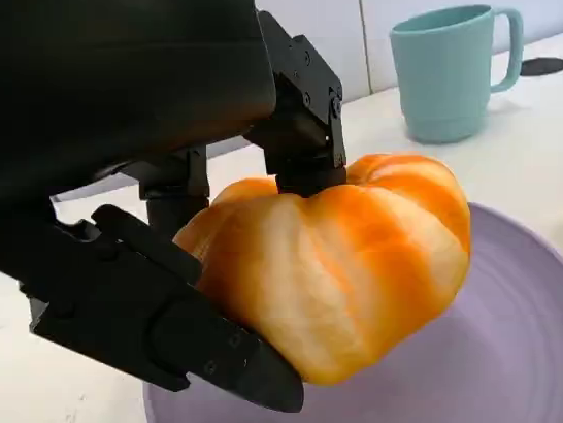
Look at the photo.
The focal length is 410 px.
Out of the round lilac plate at pixel (503, 384) and the surface at (514, 234), the one further from the camera is the surface at (514, 234).
For the surface at (442, 96) versus the surface at (452, 339), closer to the camera is the surface at (452, 339).
Relative to the camera, the surface at (479, 284) sits at a depth of 210 mm.
Measured in 3D, the distance from the round lilac plate at pixel (503, 384) to the surface at (112, 188) is 406 mm.
Straight-line distance, the surface at (479, 284) to the surface at (452, 339): 37 mm.
Along the camera's viewing axis, the surface at (112, 188) is 446 mm out.
